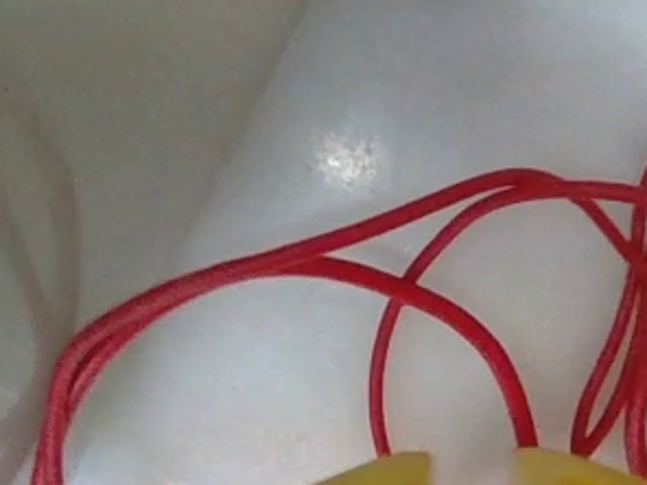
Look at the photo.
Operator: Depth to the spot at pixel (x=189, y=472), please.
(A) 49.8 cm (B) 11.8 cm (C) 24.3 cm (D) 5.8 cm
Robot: (B)
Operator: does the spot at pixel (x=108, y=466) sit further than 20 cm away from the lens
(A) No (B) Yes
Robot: (A)
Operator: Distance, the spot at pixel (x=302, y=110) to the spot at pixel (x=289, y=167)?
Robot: 0.7 cm.
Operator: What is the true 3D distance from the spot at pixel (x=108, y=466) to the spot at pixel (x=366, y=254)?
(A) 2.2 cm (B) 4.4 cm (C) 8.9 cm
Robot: (B)
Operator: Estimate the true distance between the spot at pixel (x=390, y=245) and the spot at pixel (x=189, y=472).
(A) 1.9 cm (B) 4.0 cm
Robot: (B)
